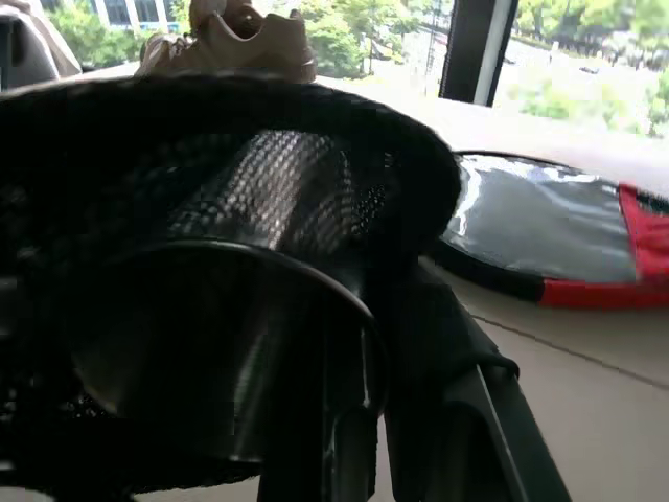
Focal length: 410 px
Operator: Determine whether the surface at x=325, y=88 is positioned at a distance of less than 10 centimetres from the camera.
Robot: Yes.
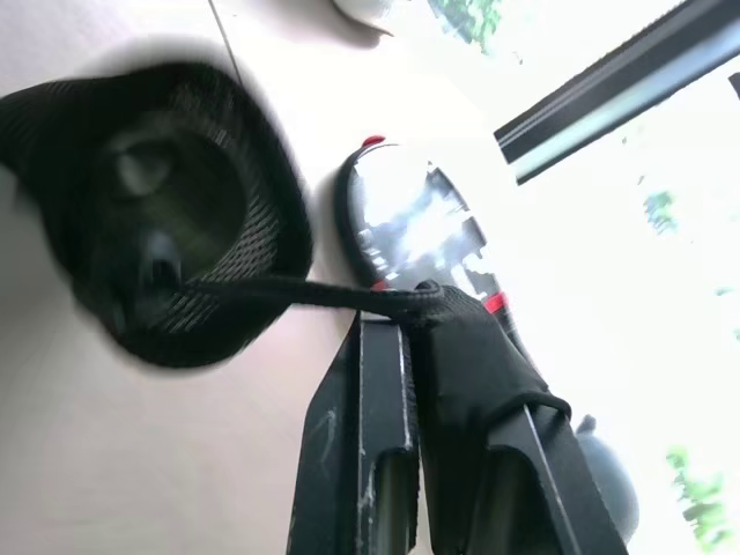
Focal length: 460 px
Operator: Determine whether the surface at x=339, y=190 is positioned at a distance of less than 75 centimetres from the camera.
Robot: Yes.
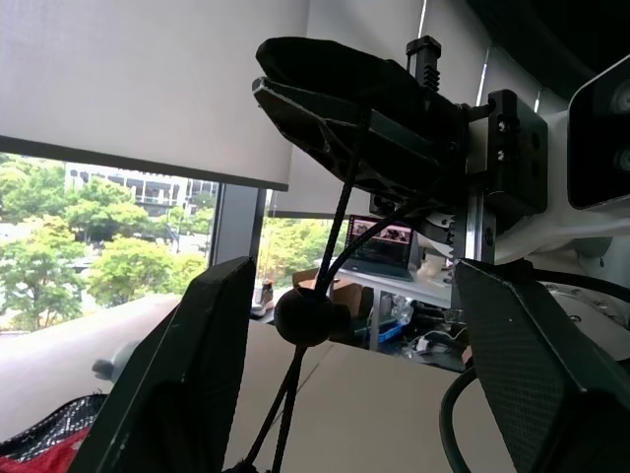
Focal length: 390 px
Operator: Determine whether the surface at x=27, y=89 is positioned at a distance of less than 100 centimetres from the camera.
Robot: Yes.
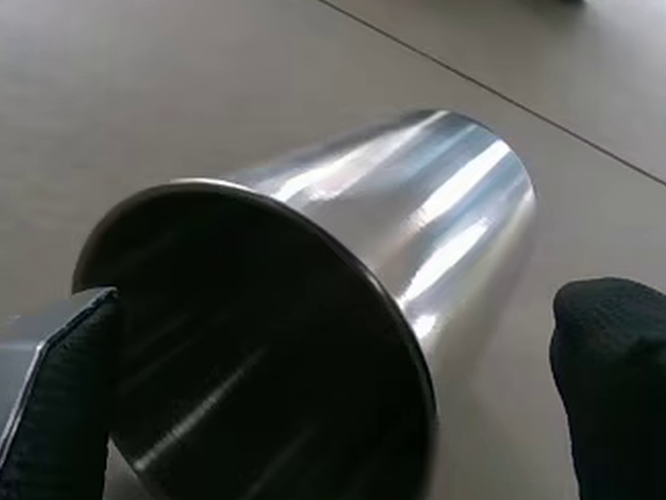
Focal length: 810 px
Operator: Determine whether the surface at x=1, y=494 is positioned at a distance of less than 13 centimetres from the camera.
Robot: Yes.
